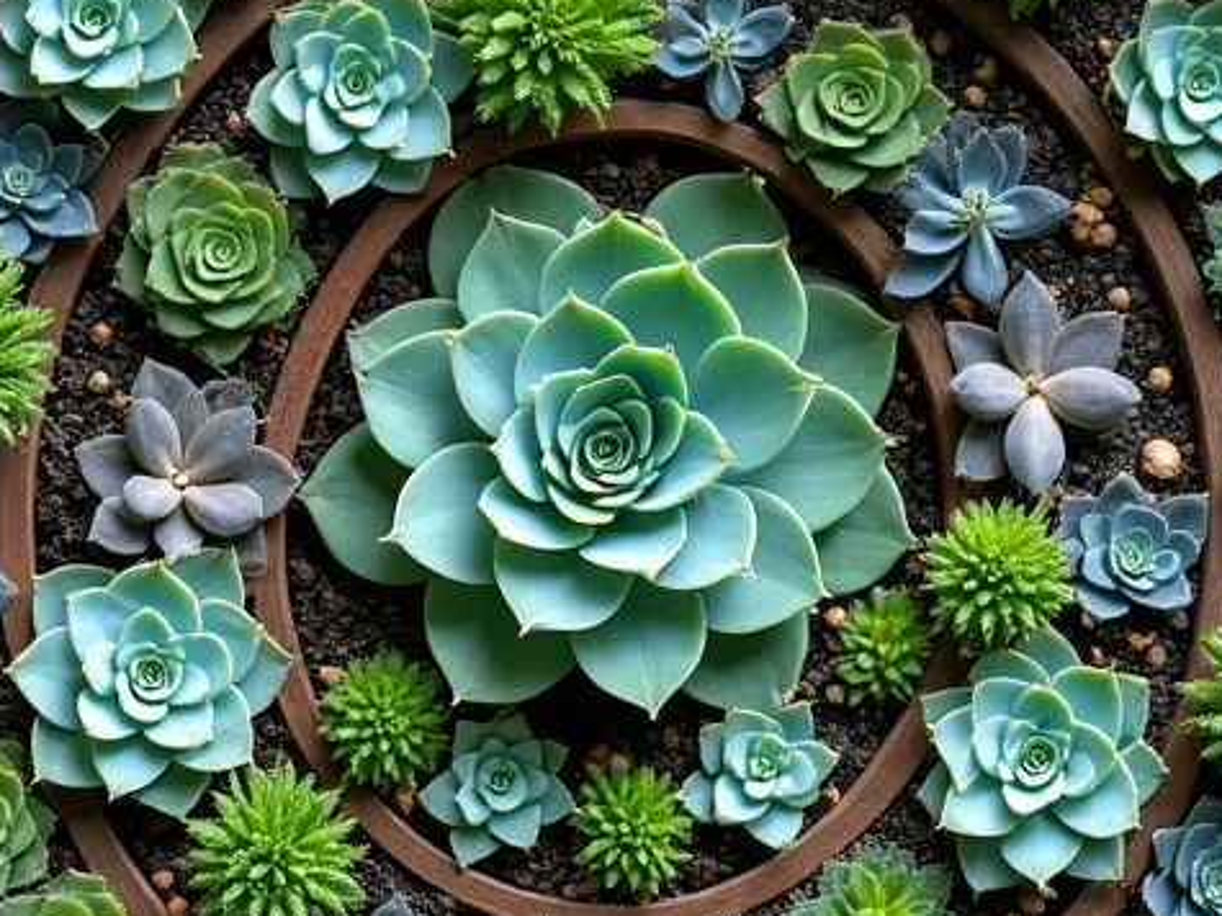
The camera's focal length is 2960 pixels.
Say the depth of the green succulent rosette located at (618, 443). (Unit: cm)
94.3 centimetres.

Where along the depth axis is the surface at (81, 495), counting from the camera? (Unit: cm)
97.9 centimetres.

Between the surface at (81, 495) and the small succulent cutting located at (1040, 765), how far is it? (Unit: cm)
32.8 centimetres.

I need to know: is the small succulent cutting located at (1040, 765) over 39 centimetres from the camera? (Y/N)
Y.

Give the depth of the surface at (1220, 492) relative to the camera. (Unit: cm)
98.3 centimetres.

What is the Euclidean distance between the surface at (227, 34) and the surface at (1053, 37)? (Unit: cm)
27.4 centimetres.

